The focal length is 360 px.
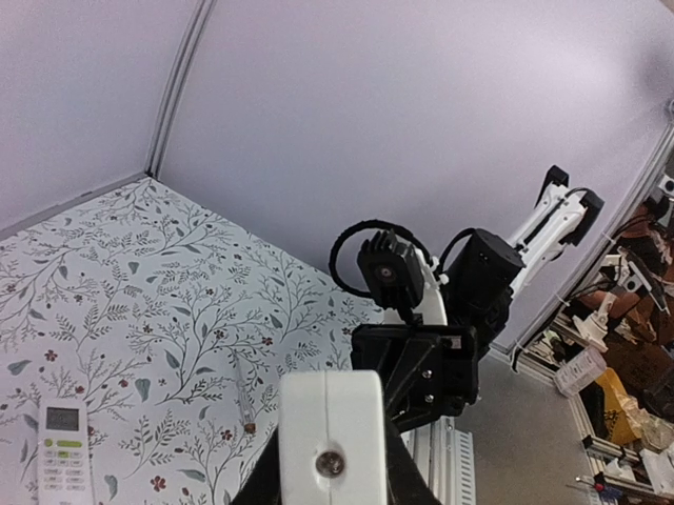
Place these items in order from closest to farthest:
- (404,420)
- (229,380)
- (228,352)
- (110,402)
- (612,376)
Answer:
1. (404,420)
2. (110,402)
3. (229,380)
4. (228,352)
5. (612,376)

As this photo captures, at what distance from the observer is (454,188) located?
27.43 inches

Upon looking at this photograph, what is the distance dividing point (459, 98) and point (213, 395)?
0.654 metres

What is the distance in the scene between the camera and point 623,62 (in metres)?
0.504

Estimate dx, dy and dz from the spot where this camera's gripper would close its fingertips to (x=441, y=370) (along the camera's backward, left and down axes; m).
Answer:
(-0.150, -0.078, 0.038)

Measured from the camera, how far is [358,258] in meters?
0.237

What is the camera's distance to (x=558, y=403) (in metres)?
0.718

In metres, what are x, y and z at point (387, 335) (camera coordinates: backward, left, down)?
(-0.261, -0.040, 0.065)

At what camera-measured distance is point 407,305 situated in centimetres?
25.1

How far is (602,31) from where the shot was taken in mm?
492

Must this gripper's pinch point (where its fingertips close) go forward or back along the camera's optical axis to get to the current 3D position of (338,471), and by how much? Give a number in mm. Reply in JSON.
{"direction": "back", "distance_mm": 37}

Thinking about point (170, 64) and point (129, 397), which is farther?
point (170, 64)

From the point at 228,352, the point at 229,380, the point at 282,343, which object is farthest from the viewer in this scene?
the point at 282,343

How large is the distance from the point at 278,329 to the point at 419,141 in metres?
0.444

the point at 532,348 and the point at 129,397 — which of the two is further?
the point at 532,348

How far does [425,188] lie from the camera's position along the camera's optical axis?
0.710 metres

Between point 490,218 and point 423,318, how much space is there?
520 mm

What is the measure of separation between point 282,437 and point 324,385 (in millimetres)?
13

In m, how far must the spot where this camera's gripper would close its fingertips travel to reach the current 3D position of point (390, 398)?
0.127

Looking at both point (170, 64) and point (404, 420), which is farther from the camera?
point (170, 64)

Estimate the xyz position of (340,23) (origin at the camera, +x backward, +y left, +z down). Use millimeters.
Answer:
(-616, -14, -442)

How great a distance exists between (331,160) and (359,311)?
1.031 ft

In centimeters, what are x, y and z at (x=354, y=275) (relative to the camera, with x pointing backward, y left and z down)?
(-79.6, -4.6, 6.1)

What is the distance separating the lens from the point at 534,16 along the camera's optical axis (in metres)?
0.523

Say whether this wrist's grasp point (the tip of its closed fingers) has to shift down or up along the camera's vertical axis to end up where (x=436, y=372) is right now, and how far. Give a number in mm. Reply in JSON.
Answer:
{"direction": "down", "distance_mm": 37}

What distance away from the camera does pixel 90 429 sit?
0.946 feet

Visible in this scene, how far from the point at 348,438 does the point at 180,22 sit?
2.715 feet
